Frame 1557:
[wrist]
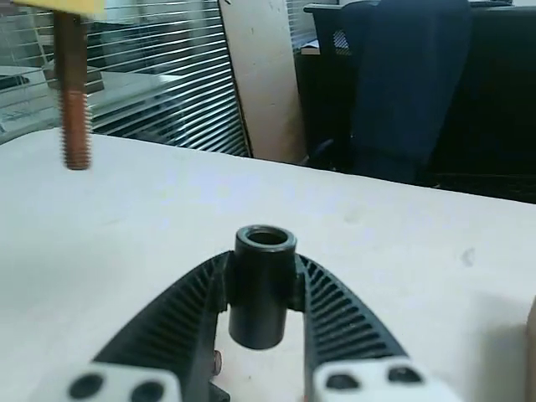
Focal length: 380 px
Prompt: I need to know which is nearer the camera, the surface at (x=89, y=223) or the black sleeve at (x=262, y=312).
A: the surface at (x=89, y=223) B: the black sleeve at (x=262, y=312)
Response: B: the black sleeve at (x=262, y=312)

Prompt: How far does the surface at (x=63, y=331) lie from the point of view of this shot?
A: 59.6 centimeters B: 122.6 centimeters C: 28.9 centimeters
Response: C: 28.9 centimeters

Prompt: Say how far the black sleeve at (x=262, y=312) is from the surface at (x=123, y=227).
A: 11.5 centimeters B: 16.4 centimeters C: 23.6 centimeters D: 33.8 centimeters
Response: D: 33.8 centimeters

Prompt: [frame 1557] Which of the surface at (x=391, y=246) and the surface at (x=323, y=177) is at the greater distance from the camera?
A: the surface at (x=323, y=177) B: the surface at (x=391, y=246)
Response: A: the surface at (x=323, y=177)

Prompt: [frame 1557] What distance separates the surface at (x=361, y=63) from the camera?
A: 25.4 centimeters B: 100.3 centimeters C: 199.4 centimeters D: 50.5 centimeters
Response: D: 50.5 centimeters

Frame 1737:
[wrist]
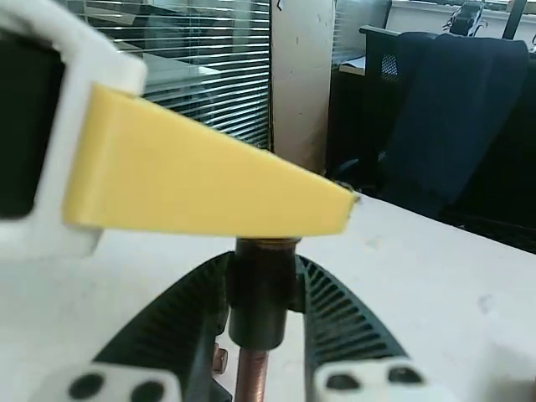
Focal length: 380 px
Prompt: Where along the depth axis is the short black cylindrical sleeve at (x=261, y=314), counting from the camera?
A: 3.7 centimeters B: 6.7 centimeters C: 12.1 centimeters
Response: C: 12.1 centimeters

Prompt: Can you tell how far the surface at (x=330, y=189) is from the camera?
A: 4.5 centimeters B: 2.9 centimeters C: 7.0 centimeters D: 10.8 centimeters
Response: D: 10.8 centimeters

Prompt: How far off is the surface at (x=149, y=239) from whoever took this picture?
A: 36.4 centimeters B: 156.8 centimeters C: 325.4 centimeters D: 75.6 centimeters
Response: A: 36.4 centimeters

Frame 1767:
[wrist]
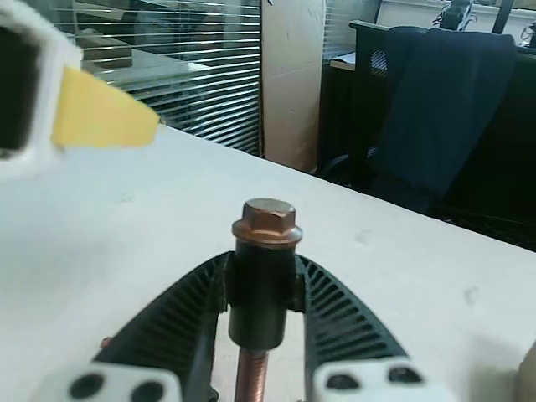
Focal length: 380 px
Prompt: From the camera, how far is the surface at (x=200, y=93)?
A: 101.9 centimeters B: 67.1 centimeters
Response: A: 101.9 centimeters

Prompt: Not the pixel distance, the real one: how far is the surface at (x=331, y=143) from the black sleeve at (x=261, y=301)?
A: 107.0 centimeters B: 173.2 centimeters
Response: B: 173.2 centimeters

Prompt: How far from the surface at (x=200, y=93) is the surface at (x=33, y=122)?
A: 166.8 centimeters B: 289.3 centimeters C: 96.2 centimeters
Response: C: 96.2 centimeters

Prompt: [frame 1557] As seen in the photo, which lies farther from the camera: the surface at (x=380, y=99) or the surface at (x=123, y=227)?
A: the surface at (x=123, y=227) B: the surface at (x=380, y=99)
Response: B: the surface at (x=380, y=99)

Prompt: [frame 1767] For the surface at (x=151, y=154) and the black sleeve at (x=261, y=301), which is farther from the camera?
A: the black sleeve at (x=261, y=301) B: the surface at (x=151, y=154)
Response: B: the surface at (x=151, y=154)

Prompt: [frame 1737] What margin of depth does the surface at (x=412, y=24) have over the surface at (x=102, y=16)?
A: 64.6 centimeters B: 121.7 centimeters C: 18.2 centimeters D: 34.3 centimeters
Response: B: 121.7 centimeters

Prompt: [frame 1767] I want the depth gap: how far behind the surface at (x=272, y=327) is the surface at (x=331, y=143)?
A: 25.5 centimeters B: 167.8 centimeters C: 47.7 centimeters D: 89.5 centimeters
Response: B: 167.8 centimeters

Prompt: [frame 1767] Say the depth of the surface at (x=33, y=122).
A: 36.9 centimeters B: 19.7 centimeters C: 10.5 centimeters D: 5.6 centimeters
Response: C: 10.5 centimeters

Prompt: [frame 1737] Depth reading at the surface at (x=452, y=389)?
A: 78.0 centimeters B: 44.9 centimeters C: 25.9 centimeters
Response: C: 25.9 centimeters

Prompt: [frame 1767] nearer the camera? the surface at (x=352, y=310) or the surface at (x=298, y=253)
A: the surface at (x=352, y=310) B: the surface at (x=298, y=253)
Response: A: the surface at (x=352, y=310)

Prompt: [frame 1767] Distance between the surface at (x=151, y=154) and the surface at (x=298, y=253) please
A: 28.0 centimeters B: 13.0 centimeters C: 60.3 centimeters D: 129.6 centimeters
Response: A: 28.0 centimeters

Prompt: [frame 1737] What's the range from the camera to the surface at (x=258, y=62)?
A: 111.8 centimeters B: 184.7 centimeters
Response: A: 111.8 centimeters

